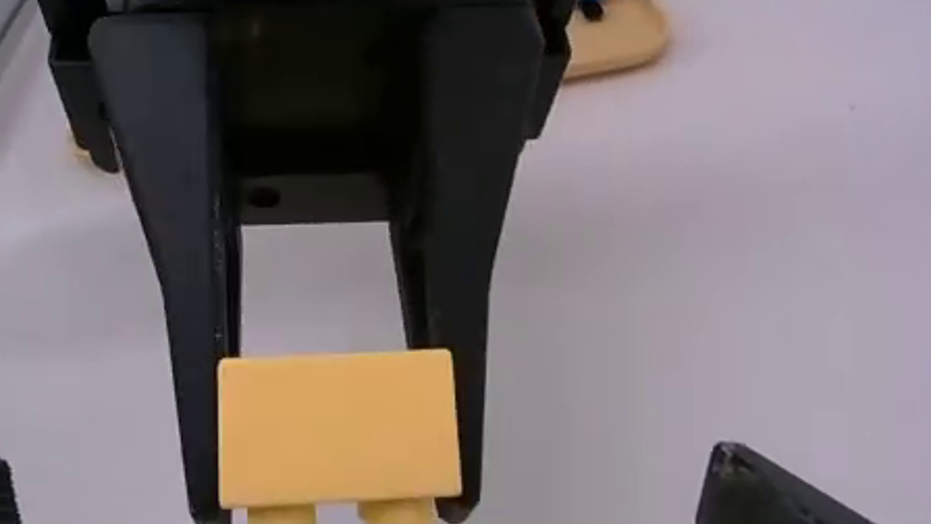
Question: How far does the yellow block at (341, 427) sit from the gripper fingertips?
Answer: 0.6 inches

